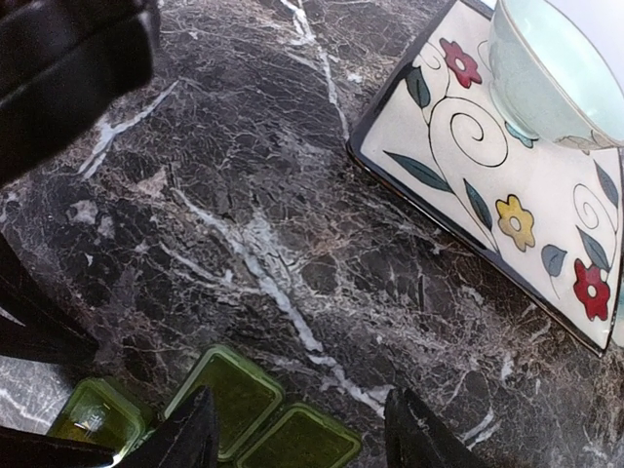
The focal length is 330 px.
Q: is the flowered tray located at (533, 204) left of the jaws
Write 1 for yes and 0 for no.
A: 0
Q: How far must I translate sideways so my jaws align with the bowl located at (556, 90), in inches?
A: right: 4.7
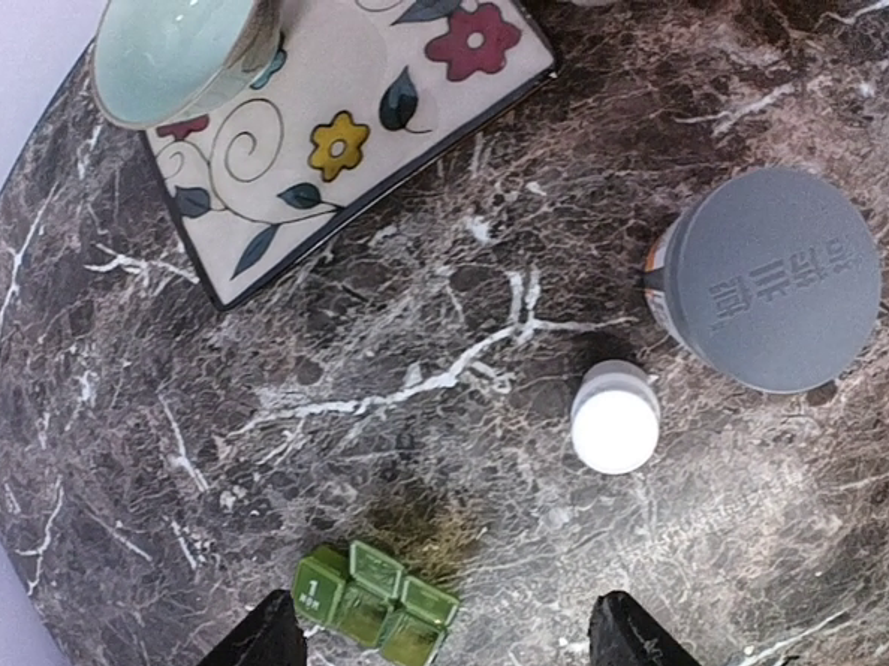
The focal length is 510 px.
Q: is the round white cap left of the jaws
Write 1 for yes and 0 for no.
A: 0
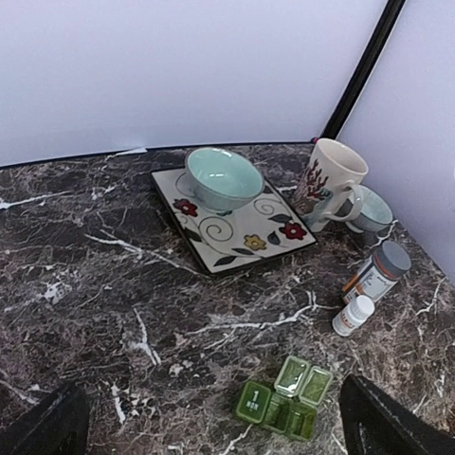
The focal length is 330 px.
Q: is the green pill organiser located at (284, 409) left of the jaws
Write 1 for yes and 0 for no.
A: 0
